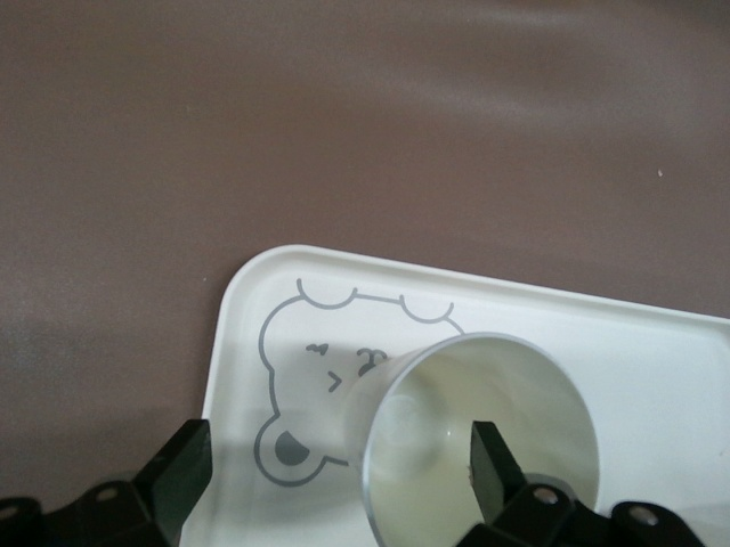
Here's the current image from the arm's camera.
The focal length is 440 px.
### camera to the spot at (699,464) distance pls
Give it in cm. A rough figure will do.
About 24 cm from the camera.

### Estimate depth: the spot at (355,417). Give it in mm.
Estimated at 189 mm.

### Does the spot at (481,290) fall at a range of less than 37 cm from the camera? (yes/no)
yes

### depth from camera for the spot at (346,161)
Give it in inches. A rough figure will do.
Its depth is about 9 in.

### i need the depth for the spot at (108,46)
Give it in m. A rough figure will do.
Approximately 0.20 m.

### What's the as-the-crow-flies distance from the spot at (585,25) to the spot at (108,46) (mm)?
Close to 269 mm.

